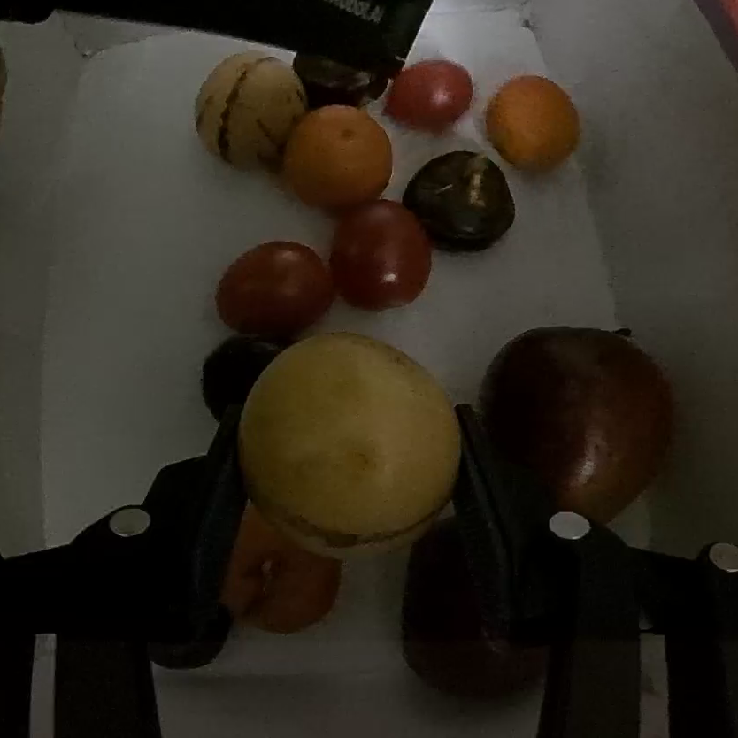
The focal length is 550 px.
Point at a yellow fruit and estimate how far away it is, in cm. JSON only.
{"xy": [347, 435], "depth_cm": 9.1}
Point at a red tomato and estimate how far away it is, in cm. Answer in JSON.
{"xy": [381, 252], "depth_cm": 18.9}
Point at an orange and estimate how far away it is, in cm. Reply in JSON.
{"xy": [534, 124], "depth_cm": 20.5}
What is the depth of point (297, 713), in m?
0.160
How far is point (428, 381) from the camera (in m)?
0.103
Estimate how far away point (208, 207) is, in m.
0.223
